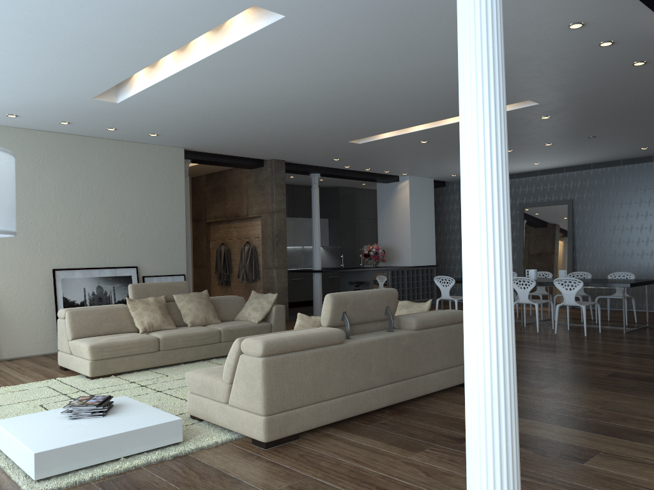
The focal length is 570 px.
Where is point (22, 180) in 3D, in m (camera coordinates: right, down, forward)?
(-3.98, -0.85, 7.40)

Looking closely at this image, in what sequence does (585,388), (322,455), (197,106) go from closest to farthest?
(322,455) → (585,388) → (197,106)

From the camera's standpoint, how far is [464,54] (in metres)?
2.00

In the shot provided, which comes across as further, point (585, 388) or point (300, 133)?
point (300, 133)

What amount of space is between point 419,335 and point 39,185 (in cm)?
562

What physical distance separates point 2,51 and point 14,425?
305 cm

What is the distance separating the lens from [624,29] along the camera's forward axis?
455 cm

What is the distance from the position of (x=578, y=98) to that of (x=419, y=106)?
6.03ft

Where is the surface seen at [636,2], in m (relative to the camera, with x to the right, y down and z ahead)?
(2.22, -1.74, 4.07)

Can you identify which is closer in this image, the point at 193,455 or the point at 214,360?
the point at 193,455

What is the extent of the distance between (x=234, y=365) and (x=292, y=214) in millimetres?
10244

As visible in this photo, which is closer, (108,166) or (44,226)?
(44,226)

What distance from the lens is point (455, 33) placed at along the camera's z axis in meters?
4.56

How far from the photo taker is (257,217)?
10.7 m

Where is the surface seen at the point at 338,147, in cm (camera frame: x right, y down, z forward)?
(18, -160, 924)

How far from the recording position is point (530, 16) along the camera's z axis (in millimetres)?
4269

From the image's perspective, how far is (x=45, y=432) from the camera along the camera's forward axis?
3.49m

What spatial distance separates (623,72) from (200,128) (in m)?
5.11

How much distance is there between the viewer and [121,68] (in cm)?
520

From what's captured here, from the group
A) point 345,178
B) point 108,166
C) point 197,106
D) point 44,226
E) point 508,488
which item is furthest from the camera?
point 345,178

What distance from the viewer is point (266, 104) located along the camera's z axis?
21.6 ft

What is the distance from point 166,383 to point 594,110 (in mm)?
6083

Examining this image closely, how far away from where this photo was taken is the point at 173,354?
6.39 meters
